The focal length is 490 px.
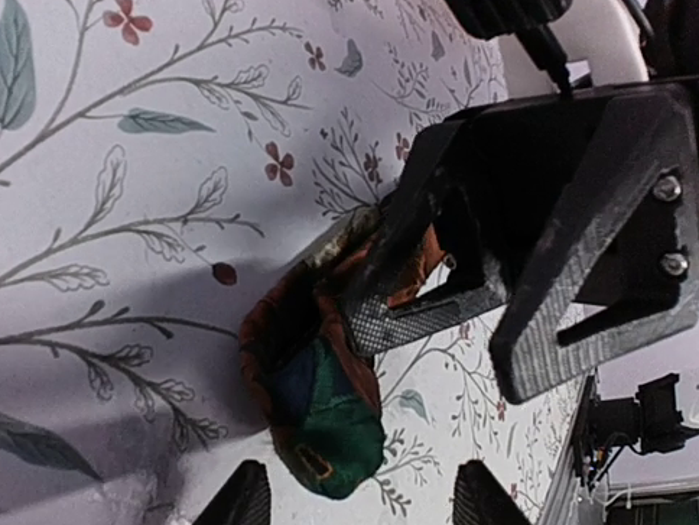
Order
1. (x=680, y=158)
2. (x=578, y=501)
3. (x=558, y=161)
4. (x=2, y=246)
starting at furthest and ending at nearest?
(x=578, y=501) → (x=558, y=161) → (x=680, y=158) → (x=2, y=246)

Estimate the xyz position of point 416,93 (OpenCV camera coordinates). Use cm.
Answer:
(3.6, -9.1, 25.3)

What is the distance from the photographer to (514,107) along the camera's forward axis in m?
0.14

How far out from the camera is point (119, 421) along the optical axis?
0.09 metres

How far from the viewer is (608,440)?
20.17 inches

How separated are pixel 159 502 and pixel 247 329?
4.8cm

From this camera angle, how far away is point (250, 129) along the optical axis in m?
0.14

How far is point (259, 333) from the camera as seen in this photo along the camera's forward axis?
12.2 cm

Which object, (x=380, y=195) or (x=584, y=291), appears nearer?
(x=584, y=291)

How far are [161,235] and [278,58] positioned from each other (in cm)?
8.0

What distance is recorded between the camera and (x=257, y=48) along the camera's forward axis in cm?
14.5

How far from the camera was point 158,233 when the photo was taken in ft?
0.35

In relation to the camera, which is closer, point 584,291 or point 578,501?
point 584,291

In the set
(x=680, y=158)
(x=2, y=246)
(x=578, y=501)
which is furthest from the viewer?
(x=578, y=501)

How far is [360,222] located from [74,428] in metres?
0.12

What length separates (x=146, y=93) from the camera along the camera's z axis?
4.22 inches

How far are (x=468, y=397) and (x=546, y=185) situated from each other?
0.438 ft

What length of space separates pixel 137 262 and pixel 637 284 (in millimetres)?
127

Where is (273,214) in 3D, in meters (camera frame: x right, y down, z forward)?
(-0.022, -0.014, 0.141)

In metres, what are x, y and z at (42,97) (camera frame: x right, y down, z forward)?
(-0.063, -0.033, 0.084)

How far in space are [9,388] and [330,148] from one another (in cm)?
13.0

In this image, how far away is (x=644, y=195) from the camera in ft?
0.32
